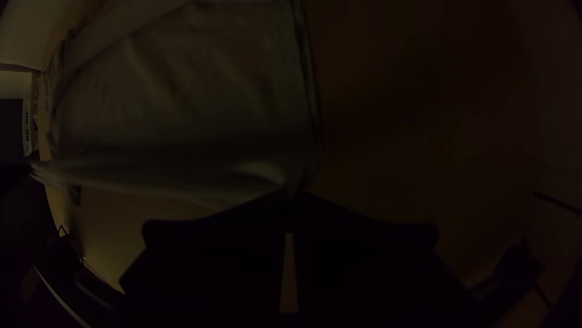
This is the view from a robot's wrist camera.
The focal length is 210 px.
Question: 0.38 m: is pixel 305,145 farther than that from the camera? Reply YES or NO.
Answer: NO.

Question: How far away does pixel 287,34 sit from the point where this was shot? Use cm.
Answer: 15.7 cm from the camera.

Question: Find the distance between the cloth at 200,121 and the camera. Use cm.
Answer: Approximately 17.3 cm.

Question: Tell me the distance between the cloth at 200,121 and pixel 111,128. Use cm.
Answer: ~14.8 cm

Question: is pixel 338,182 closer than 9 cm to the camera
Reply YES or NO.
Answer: NO.

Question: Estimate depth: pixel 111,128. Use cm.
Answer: 19.3 cm or so.

